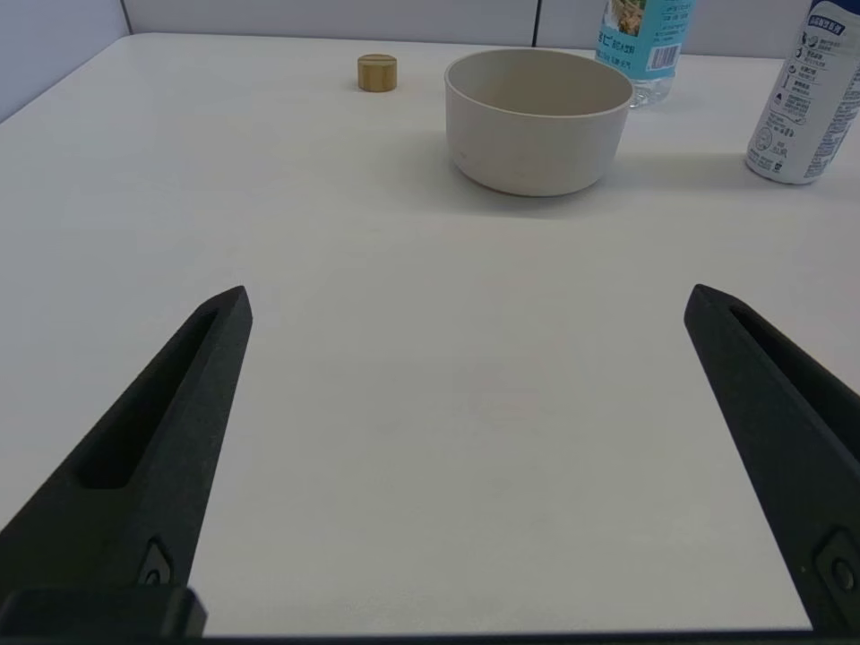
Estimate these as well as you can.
[request] Tell me how wide the bowl is. Use inches.
[reply] 4.1 inches.
[request] Depth reading at the cylinder (inches)?
[reply] 18.2 inches.
